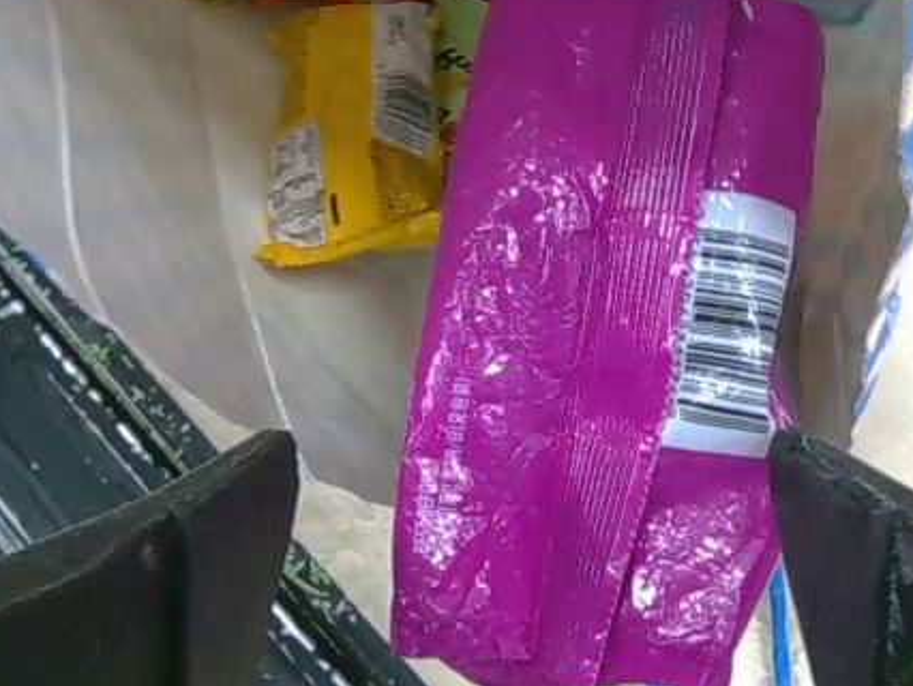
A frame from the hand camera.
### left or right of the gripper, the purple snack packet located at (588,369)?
right

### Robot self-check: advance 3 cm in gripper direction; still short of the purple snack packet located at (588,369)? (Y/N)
N

